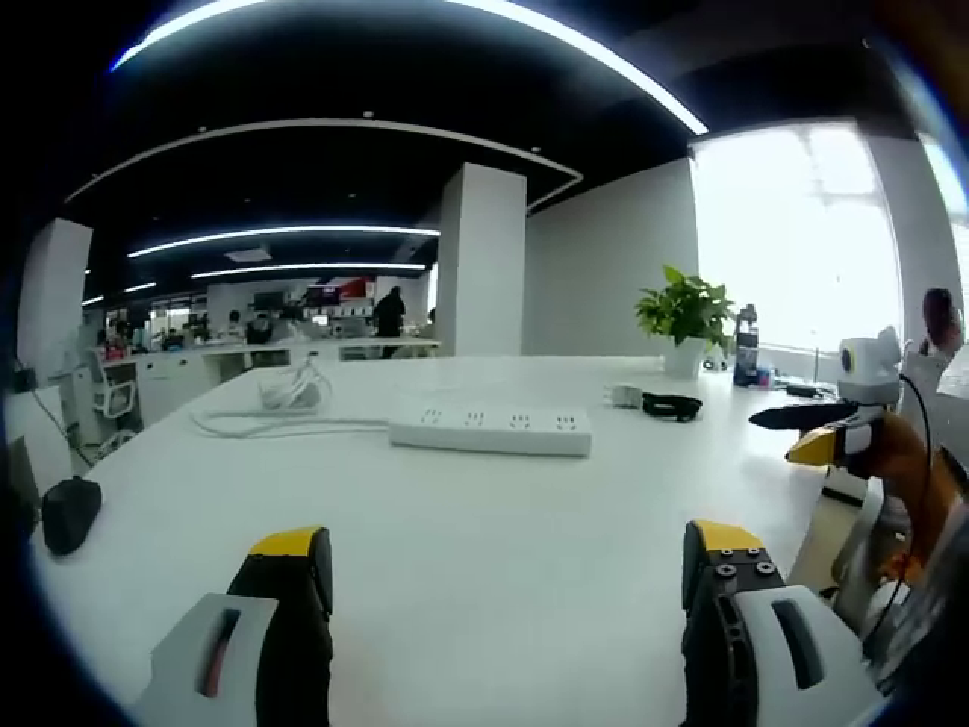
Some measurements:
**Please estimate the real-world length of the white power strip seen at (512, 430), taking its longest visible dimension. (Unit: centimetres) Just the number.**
19.7

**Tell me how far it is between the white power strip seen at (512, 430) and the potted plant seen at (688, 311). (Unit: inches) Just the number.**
34.5

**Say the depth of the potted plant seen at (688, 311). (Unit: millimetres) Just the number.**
885

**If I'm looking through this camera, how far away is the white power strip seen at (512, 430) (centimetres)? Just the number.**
29.7

